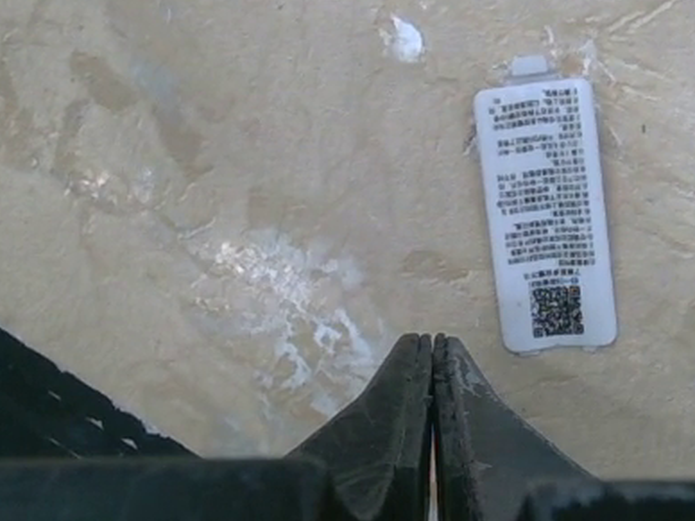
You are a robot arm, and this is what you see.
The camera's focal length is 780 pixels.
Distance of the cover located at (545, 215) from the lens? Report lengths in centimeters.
15.8
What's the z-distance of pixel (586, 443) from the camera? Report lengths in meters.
0.164
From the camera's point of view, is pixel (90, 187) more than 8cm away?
yes
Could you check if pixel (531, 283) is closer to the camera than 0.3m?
yes
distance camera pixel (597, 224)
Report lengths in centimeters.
15.5
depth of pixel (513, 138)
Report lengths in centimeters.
15.7
